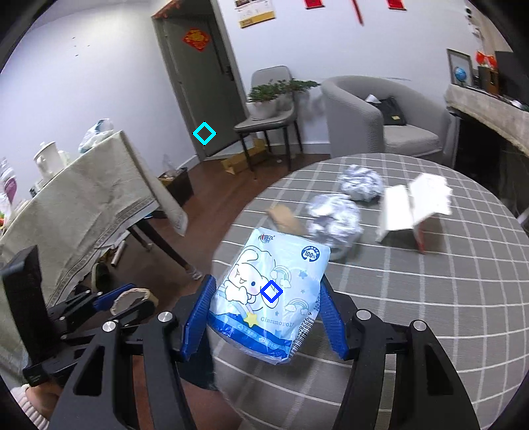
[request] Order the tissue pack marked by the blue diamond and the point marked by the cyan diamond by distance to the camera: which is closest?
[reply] The tissue pack marked by the blue diamond.
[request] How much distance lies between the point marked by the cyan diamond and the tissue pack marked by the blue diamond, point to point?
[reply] 2.536m.
